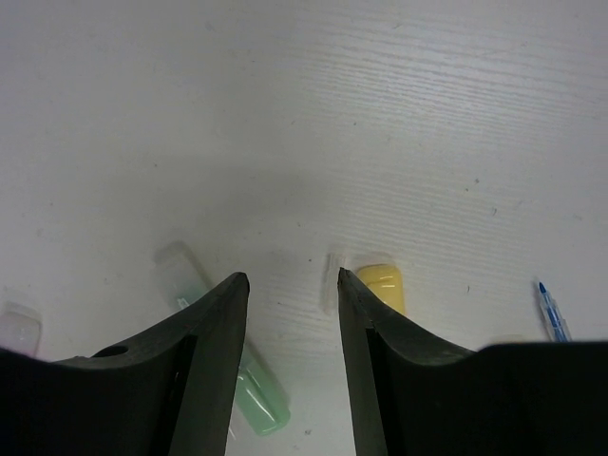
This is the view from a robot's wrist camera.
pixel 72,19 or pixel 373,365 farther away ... pixel 72,19
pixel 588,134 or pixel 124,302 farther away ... pixel 124,302
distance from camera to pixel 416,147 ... 19cm
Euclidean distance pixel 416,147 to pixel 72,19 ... 18cm
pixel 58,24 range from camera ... 18cm
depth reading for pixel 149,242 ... 20cm
